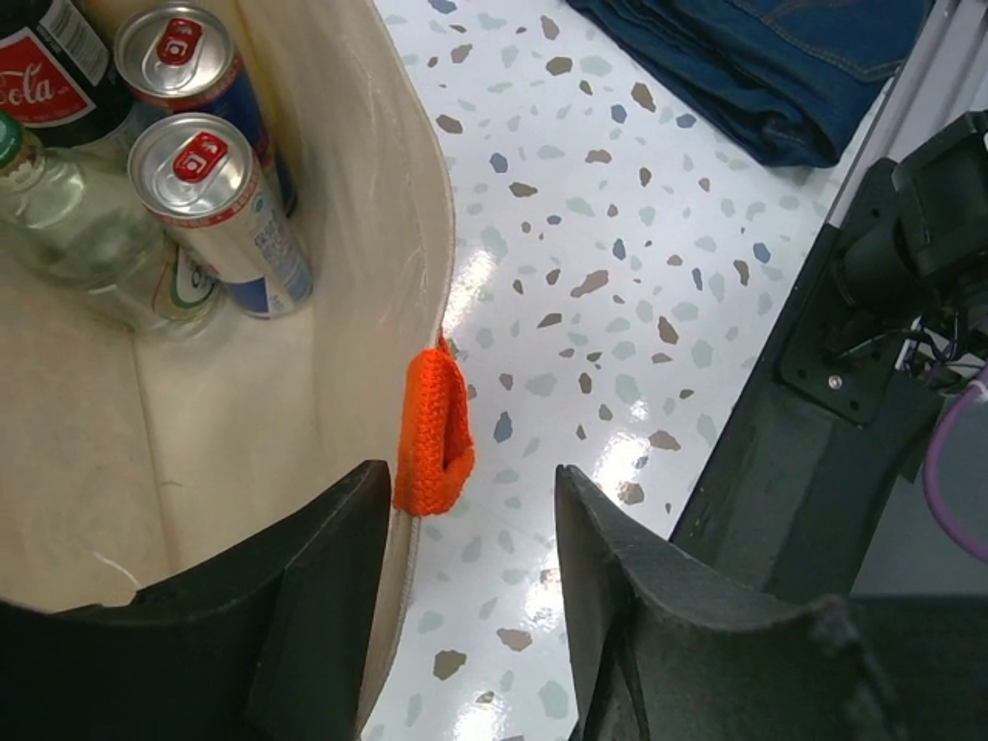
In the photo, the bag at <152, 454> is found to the left of the gripper.
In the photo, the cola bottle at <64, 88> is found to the left of the gripper.
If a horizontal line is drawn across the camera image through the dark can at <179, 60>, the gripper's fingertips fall below it.
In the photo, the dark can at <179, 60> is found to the left of the gripper.
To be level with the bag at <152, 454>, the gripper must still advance 12.0 cm.
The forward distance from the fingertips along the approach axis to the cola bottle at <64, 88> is 17.8 cm.
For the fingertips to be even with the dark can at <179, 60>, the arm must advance 20.4 cm.
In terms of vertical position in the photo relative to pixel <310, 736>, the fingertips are further up.
